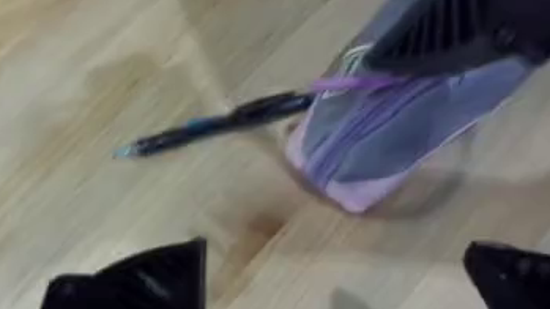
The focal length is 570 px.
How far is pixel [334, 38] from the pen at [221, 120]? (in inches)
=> 4.4 inches.
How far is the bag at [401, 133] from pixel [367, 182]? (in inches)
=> 1.7 inches.
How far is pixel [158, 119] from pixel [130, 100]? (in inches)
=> 1.0 inches.
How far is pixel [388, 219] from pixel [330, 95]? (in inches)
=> 4.0 inches.
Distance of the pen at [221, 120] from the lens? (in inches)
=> 15.9 inches.
